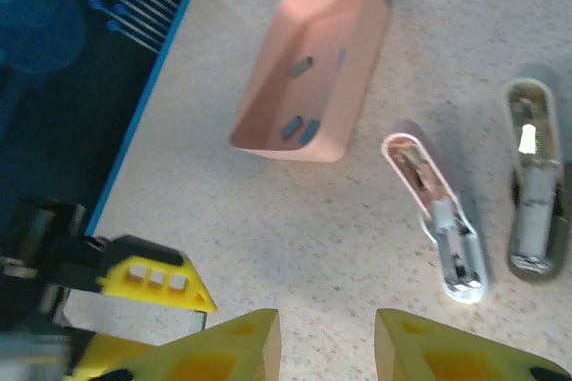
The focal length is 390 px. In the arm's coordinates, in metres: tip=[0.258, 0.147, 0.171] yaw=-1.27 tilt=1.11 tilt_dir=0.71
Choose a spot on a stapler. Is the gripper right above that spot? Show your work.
Stapler: pixel (437, 214)
Where the gripper would land: (523, 363)
Gap right in the image ≈ -0.023 m
Gap up in the image ≈ 0.084 m
Image right, in the arm's axes = (cos(yaw), sin(yaw)) = (cos(-1.27), sin(-1.27)) = (0.296, -0.955)
Image up, in the arm's axes = (-sin(yaw), cos(yaw)) = (0.955, 0.296)
Move = gap right × image right + gap up × image up = -0.023 × (0.296, -0.955) + 0.084 × (0.955, 0.296) = (0.073, 0.047) m
Goal = tip + move = (0.258, 0.147) + (0.073, 0.047) = (0.331, 0.194) m
Distance to move = √(0.073² + 0.047²) = 0.087 m
Lined up (within 0.02 m)? 0.087 ≥ 0.02, so no
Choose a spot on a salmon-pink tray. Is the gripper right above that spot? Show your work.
Salmon-pink tray: pixel (335, 34)
Where the gripper would land: (523, 363)
Gap right in the image ≈ -0.104 m
Gap up in the image ≈ 0.315 m
Image right, in the arm's axes = (cos(yaw), sin(yaw)) = (cos(-1.27), sin(-1.27)) = (0.296, -0.955)
Image up, in the arm's axes = (-sin(yaw), cos(yaw)) = (0.955, 0.296)
Move = gap right × image right + gap up × image up = -0.104 × (0.296, -0.955) + 0.315 × (0.955, 0.296) = (0.270, 0.193) m
Goal = tip + move = (0.258, 0.147) + (0.270, 0.193) = (0.528, 0.340) m
Distance to move = √(0.270² + 0.193²) = 0.332 m
Lined up (within 0.02 m)? 0.332 ≥ 0.02, so no
